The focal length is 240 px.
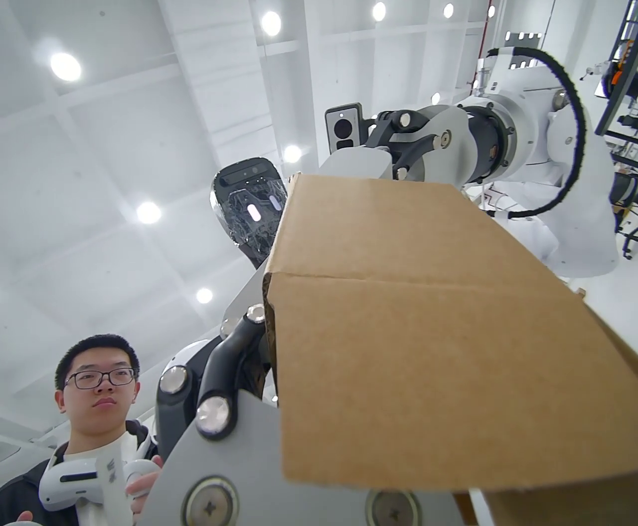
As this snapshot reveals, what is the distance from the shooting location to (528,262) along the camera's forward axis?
68 mm

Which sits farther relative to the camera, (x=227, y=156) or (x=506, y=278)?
(x=227, y=156)

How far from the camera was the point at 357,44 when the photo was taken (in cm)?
368.8

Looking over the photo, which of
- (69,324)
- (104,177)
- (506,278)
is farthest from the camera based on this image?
(69,324)

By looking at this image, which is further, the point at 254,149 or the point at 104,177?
the point at 254,149

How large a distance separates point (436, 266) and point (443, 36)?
6.405m

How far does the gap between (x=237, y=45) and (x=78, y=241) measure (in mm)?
3554

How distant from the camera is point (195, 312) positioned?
4537mm

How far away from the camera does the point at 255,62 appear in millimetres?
3403

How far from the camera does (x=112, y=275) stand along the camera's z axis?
3.655m

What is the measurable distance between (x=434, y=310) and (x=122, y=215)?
4363 millimetres

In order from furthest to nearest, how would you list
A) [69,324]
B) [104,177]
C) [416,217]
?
[69,324], [104,177], [416,217]

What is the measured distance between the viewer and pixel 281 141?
409.9 centimetres

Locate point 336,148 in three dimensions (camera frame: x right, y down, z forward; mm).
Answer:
(31, -113, 248)

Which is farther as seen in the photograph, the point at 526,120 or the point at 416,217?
the point at 526,120

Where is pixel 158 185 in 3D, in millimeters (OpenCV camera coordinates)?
(-2219, -1066, 3556)

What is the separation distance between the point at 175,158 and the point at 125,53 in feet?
4.441

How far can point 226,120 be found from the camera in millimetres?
3535

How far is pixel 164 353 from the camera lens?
178.74 inches

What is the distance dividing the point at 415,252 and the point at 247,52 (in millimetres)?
4465

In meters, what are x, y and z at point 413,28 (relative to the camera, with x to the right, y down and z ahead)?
(1.888, -4.002, 3.846)

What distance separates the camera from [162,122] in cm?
329.1

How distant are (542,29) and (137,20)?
6.877 m
